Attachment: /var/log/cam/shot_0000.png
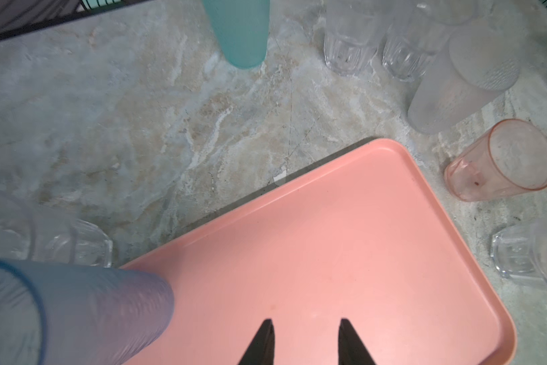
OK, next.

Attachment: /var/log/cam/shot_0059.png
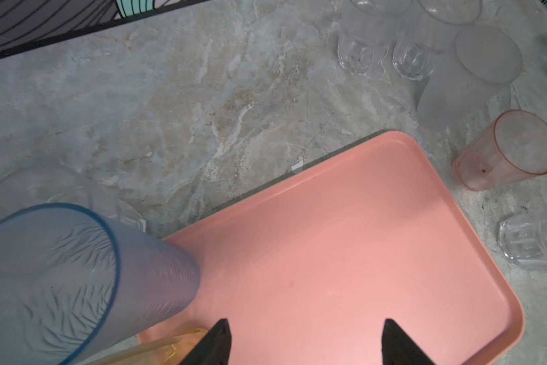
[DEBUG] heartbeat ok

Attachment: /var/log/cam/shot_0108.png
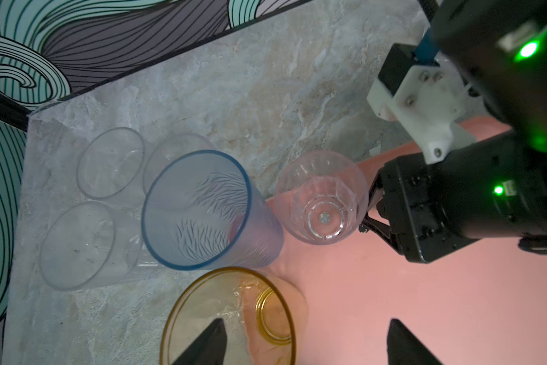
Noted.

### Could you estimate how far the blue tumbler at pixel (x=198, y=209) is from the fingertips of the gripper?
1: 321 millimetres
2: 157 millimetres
2

